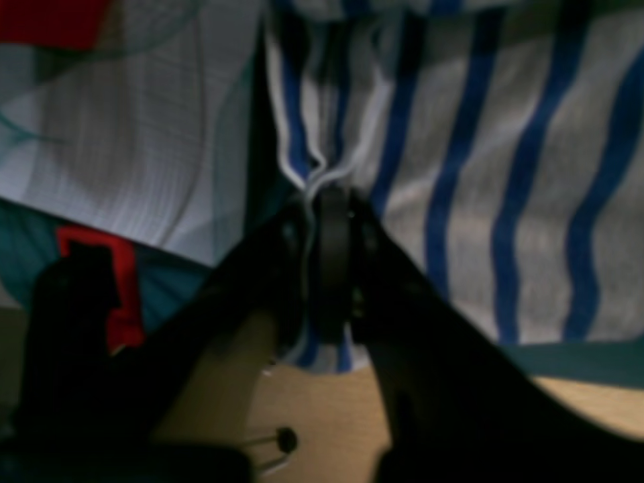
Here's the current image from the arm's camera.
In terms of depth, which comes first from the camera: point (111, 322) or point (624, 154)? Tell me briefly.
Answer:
Looking at point (111, 322) and point (624, 154), the camera sits closer to point (624, 154).
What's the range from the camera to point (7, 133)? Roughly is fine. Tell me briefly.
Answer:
The range from the camera to point (7, 133) is 137 mm.
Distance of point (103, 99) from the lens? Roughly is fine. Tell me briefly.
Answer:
The camera sees point (103, 99) at a depth of 124 mm.
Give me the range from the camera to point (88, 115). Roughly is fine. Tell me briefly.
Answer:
Point (88, 115) appears at a camera distance of 127 mm.
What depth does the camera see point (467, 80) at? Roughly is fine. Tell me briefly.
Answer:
From the lens, point (467, 80) is about 97 mm away.
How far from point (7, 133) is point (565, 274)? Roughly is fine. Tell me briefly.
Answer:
Measured point to point, point (565, 274) and point (7, 133) are 202 mm apart.
